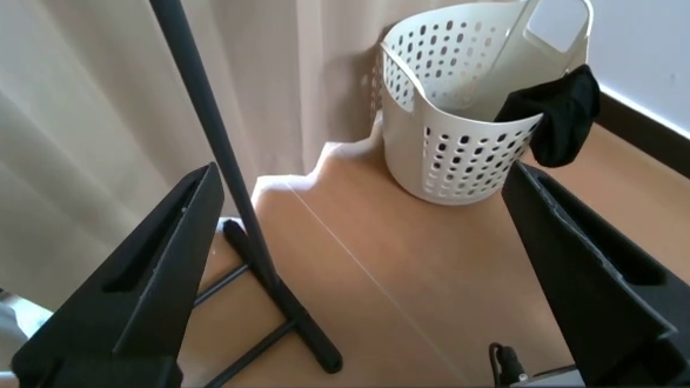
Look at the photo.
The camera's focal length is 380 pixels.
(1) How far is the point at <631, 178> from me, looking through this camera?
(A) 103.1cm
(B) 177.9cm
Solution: (A)
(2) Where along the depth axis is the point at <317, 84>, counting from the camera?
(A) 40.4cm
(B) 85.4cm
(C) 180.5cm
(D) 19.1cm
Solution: (B)
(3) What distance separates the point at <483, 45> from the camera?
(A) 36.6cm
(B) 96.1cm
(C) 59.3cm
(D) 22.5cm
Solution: (B)
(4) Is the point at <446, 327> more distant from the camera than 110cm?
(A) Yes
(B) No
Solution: (B)
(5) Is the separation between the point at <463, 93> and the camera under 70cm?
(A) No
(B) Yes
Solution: (A)
